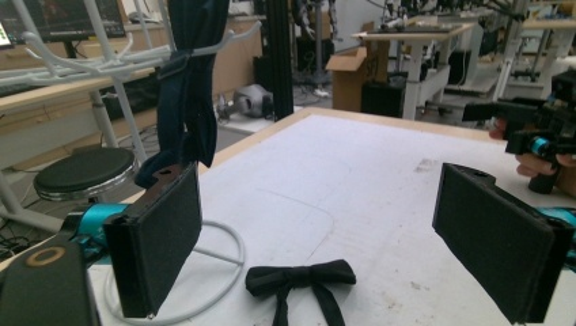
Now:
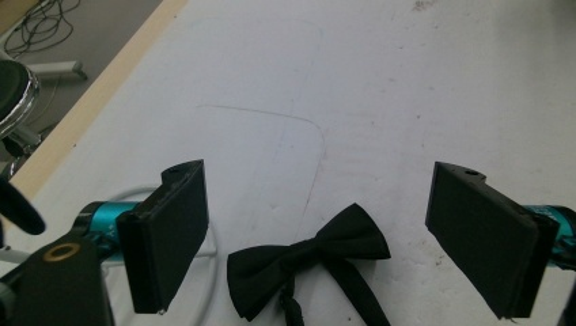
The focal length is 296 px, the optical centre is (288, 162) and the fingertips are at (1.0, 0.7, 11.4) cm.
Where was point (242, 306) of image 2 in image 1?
[252, 286]
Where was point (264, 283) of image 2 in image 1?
[270, 279]
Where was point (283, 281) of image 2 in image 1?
[283, 282]
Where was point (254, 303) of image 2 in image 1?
[260, 288]
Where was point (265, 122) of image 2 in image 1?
[298, 207]
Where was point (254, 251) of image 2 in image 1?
[268, 267]
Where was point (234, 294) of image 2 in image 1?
[248, 284]
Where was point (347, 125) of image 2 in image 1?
[351, 220]
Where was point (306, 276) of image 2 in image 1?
[298, 292]
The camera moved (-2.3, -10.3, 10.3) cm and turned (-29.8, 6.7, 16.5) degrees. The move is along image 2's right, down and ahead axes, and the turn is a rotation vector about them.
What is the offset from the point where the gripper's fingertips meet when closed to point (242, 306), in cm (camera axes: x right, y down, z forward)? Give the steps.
In image 1: (252, 286)
Lens distortion: small
Without the rotation = (252, 286) rotated by (29.8, -6.7, -16.5) degrees = (233, 137)
Shift in y = 137 − 306 = -169 px
Pixels from centre = 137 − 162 = -25 px
Depth = (focal length × move down − pixels from centre × move ahead) / shift = (296 × (-10.3) − (-25) × 10.3) / (-169) = (-3048.8 − (-257.5)) / (-169) = -2791.3 / (-169) = 16.5 cm
Right of the camera = (x − centre x) × depth / focal length = (242 − 288) × 16.5 / 296 = -2.6 cm
Down from the camera = (y − centre y) × depth / focal length = (306 − 162) × 16.5 / 296 = 8.0 cm
Offset = (right, down, depth) − fingertips = (-2.6, 8.0, 16.5) − (1.0, 0.7, 11.4) = (-3.6, 7.3, 5.1) cm
Between the fingers? no
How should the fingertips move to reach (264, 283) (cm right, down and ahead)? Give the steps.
In image 1: (270, 279)
Lens distortion: small
Without the rotation = (270, 279) rotated by (29.8, -6.7, -16.5) degrees = (247, 127)
Shift in y = 127 − 283 = -156 px
Pixels from centre = 127 − 162 = -35 px
Depth = (focal length × move down − pixels from centre × move ahead) / shift = (296 × (-10.3) − (-35) × 10.3) / (-156) = (-3048.8 − (-360.5)) / (-156) = -2688.3 / (-156) = 17.2 cm
Right of the camera = (x − centre x) × depth / focal length = (264 − 288) × 17.2 / 296 = -1.4 cm
Down from the camera = (y − centre y) × depth / focal length = (283 − 162) × 17.2 / 296 = 7.0 cm
Offset = (right, down, depth) − fingertips = (-1.4, 7.0, 17.2) − (1.0, 0.7, 11.4) = (-2.4, 6.3, 5.8) cm
Between the fingers? no
